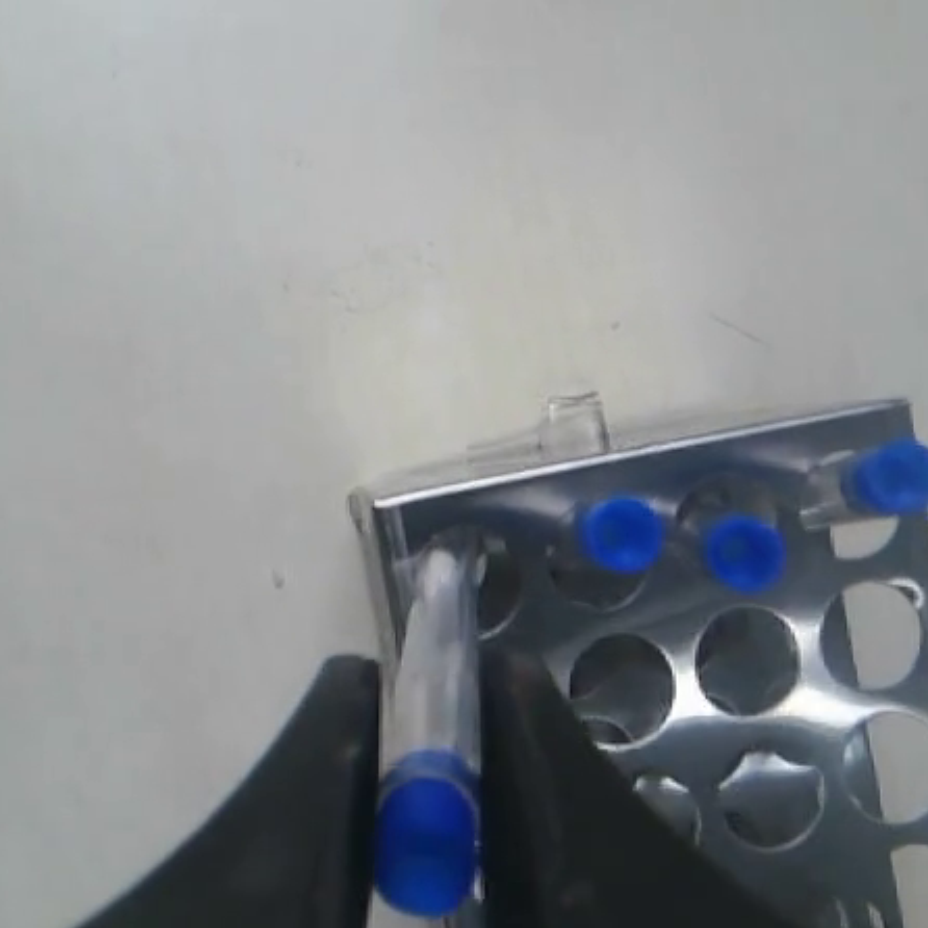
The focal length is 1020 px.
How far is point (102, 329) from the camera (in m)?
0.267
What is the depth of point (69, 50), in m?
0.267
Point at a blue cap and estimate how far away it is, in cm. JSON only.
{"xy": [895, 477], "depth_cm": 16.9}
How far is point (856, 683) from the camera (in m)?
0.207
